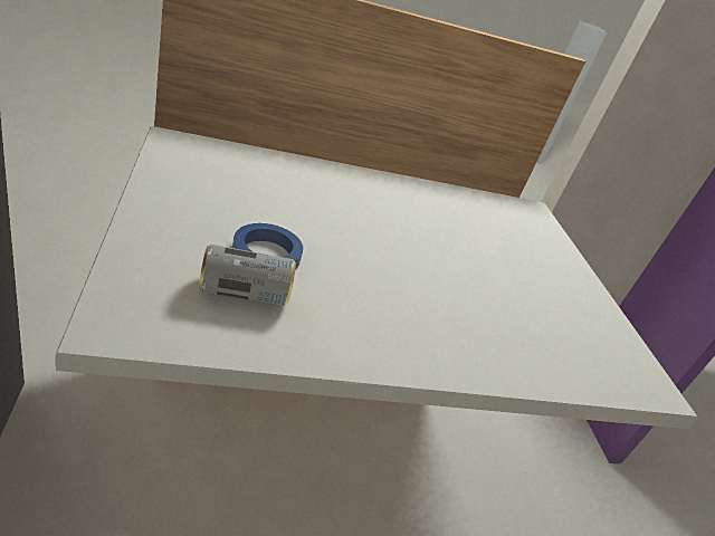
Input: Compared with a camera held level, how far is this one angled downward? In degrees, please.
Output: 34 deg
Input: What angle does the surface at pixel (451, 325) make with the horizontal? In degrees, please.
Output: 0 deg
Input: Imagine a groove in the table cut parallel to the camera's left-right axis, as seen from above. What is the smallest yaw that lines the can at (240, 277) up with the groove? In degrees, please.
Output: 3 deg
